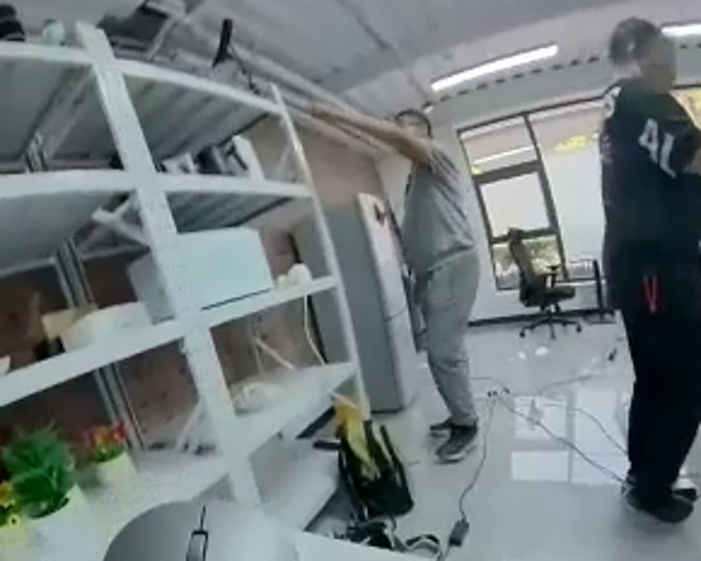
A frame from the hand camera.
How far back from the lens is the spot at pixel (93, 146)?
roughly 1.33 metres

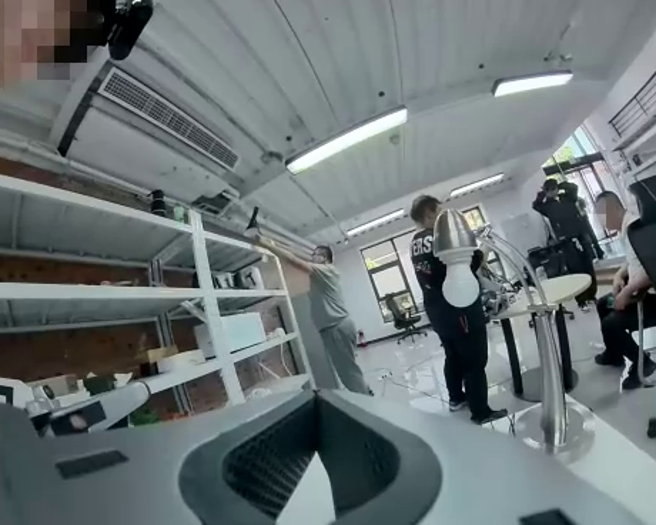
How far back from the lens is the spot at pixel (133, 247)?
roughly 1.13 metres

